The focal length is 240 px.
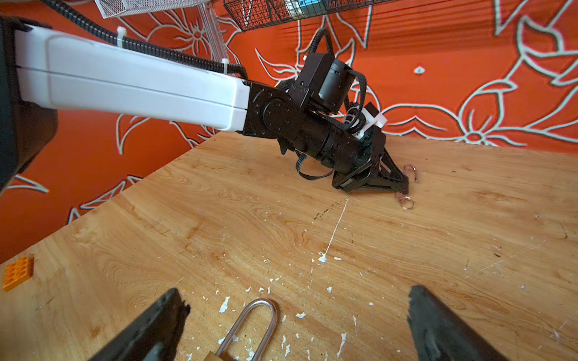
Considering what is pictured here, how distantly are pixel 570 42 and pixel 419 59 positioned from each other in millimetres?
211

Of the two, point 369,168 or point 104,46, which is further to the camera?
point 369,168

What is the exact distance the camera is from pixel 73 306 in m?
0.372

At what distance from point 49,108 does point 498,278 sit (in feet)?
1.531

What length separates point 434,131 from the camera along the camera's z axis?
0.522 meters

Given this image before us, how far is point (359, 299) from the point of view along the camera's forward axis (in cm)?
28.4

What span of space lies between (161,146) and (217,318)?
0.577 meters

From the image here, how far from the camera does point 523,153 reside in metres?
0.406

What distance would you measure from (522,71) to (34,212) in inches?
40.06

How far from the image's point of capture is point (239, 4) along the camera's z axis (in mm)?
630

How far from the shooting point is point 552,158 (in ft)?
1.259

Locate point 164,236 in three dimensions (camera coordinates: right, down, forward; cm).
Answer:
(-22.9, 9.6, 45.0)

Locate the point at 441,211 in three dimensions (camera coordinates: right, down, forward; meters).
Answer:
(0.231, 0.043, 0.352)

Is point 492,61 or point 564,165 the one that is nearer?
point 564,165

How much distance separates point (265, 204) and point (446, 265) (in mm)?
299

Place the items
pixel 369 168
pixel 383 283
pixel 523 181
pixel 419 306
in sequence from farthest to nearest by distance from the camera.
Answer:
pixel 523 181 > pixel 369 168 > pixel 383 283 > pixel 419 306

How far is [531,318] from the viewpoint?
232mm

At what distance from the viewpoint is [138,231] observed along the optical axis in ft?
1.575

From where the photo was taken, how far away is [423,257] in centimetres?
30.5

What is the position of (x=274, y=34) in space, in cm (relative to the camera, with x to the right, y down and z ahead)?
(-4.1, -38.9, 64.3)

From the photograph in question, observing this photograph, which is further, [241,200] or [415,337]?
[241,200]

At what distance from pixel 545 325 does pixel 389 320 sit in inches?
5.53

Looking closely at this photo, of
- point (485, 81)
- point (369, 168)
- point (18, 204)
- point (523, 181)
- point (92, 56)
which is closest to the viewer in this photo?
point (92, 56)
